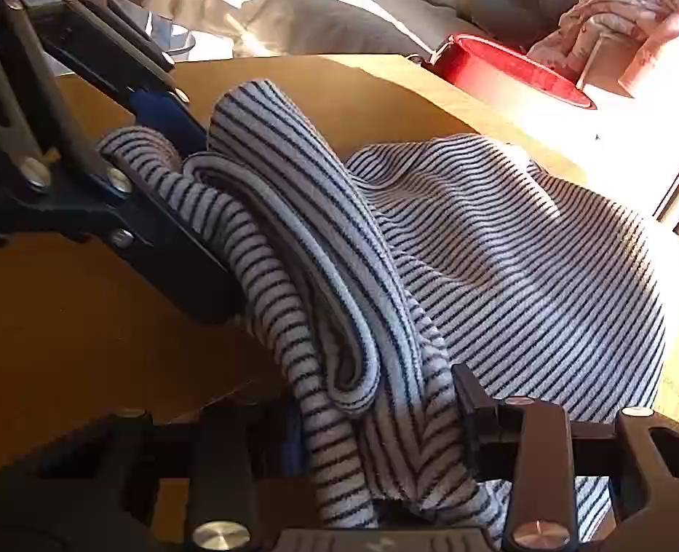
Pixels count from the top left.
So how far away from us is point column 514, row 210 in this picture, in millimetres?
about 268 millimetres
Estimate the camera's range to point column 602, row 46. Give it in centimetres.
about 78.5 centimetres
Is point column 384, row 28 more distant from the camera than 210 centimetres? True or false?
false
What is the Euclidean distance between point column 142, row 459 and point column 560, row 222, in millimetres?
about 245 millimetres
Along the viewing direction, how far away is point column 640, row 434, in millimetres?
about 79 millimetres
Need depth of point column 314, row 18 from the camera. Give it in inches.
about 43.3 inches
